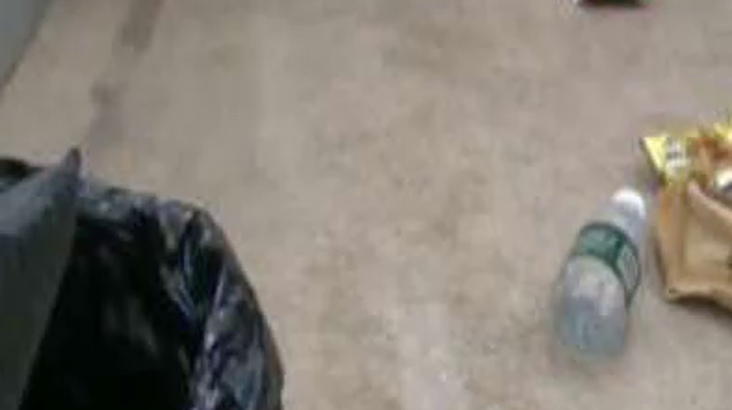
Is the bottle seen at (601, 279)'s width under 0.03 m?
no
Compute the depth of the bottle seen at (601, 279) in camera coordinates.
approx. 0.691 m
